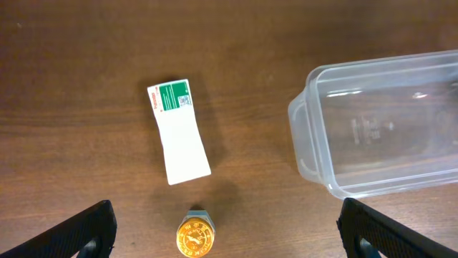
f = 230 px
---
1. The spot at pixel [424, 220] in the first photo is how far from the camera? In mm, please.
323 millimetres
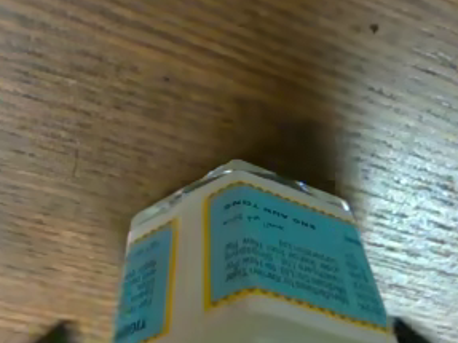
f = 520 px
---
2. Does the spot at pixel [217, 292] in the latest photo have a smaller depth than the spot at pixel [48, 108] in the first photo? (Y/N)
Y
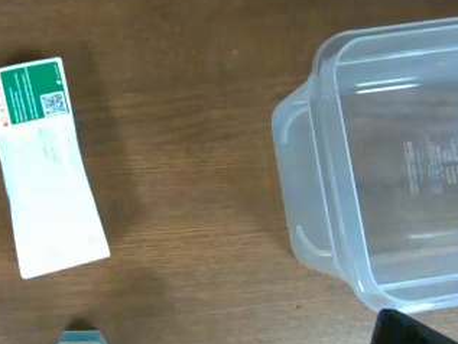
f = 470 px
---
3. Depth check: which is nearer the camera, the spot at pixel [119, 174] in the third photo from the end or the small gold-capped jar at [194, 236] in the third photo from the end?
the small gold-capped jar at [194, 236] in the third photo from the end
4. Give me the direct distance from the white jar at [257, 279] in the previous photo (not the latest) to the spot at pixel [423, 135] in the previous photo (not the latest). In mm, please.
41 millimetres
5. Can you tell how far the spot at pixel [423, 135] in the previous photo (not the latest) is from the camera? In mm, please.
87 millimetres
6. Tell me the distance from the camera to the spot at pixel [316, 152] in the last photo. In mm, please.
236 millimetres
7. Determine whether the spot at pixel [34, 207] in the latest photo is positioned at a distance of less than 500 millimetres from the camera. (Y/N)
Y
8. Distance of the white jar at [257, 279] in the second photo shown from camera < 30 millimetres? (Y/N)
N
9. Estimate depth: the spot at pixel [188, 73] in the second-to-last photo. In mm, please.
79 millimetres
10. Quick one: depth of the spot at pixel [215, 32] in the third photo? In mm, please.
321 millimetres
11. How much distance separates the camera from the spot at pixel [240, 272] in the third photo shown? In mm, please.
308 millimetres
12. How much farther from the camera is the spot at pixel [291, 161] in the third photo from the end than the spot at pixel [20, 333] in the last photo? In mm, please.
49 millimetres
